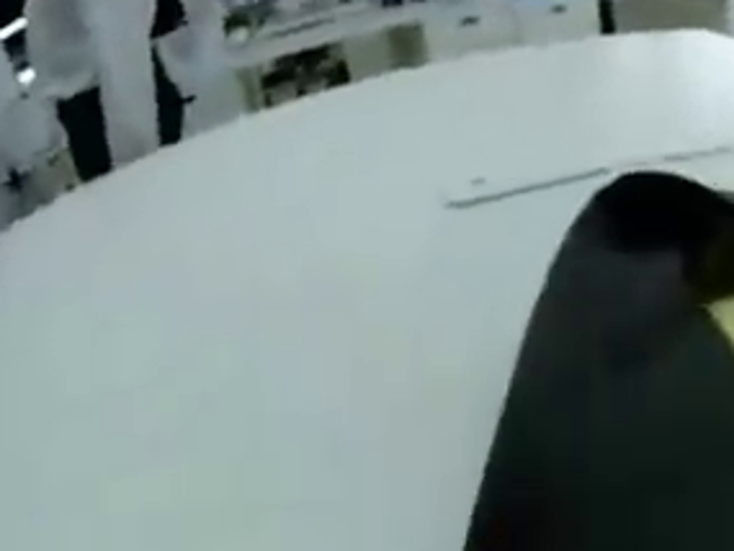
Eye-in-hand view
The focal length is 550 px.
Input: Depth to the point at x=660, y=6, please. (Unit: inches) Just the number.
Output: 101.5
Input: quick q: the point at x=565, y=148 farther from cam than the point at x=166, y=436? Yes or no?
Output: Yes
Input: Next, the distance between the point at x=565, y=148 and the point at x=482, y=130. (Unit: inches) Just the number.
Output: 4.1
Input: Identify the one closer to the camera: the point at x=719, y=299 or the point at x=655, y=135.
Output: point at x=719, y=299
Input: Compute the depth difference, the point at x=482, y=130 minus the point at x=238, y=323. (Unit: inches) Just the number.
Output: 7.5
Input: Could you tell me how far apart the point at x=655, y=135 and the point at x=719, y=299 really are in inches? Just the number.
Output: 10.6
